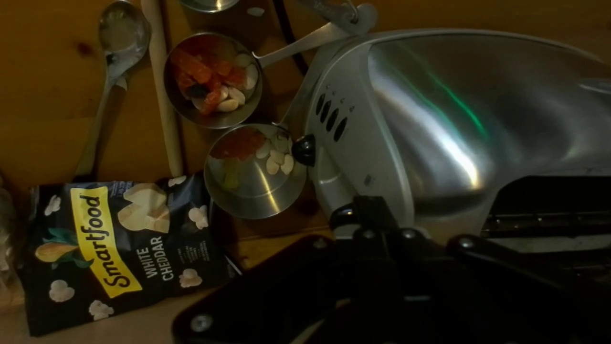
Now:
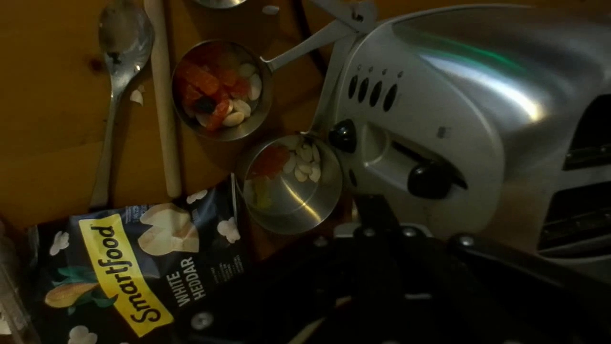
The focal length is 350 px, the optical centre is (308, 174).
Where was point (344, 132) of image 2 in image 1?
[307, 146]
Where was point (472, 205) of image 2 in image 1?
hidden
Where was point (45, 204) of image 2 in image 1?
[43, 170]
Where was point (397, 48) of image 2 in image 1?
[359, 78]
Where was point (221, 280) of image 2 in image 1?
[187, 260]
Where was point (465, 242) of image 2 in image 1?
on the gripper
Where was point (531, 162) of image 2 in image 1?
[442, 226]
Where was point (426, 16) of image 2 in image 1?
[408, 39]
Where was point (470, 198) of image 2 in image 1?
hidden
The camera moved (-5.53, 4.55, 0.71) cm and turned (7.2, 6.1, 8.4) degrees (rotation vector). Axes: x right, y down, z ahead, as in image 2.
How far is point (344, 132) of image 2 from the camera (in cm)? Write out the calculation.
In image 1: (307, 146)
Lens distortion: small
Without the rotation = (307, 146) rotated by (-7.2, -6.1, -8.4) degrees = (269, 193)
Shift in x = 269 - 344 = -75 px
Pixels from centre = 269 - 308 = -39 px
Depth = (focal length · move right - pixels from centre · move ahead) / shift = (350 · (-5.53) - (-39) · 0.71) / (-75) = (-1935.5 - (-27.69)) / (-75) = -1907.81 / (-75) = 25.4 cm
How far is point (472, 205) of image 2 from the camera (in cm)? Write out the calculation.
In image 1: hidden, so can't triangulate
Estimated depth ≈ 18.1 cm
